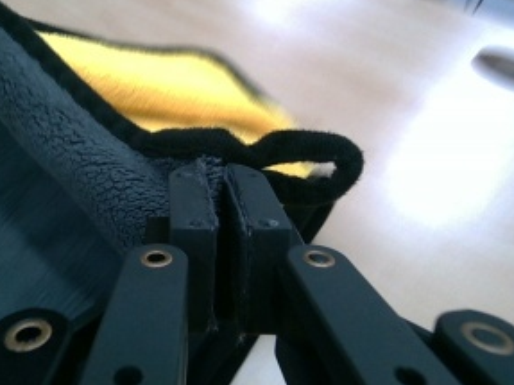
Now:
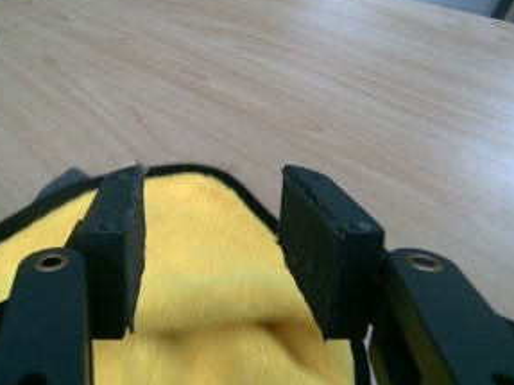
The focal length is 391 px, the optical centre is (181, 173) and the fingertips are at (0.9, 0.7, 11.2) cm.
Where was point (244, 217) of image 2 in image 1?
[229, 83]
